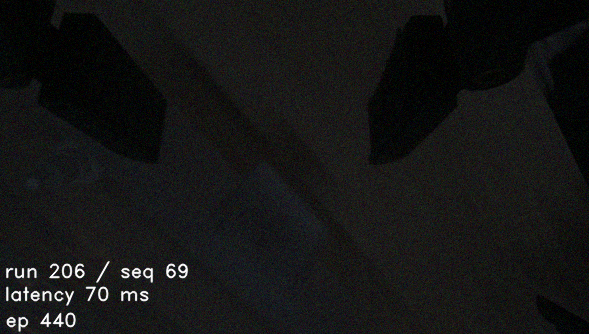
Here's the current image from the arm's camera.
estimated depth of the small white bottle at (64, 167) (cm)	16.3
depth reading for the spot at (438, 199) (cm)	24.7
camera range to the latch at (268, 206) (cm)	18.2
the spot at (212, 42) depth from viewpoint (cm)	20.7
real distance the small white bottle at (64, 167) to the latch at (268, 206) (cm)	11.4
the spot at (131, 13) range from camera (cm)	20.1
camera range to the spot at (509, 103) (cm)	21.8
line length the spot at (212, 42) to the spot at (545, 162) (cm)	26.6
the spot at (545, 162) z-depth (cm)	23.4
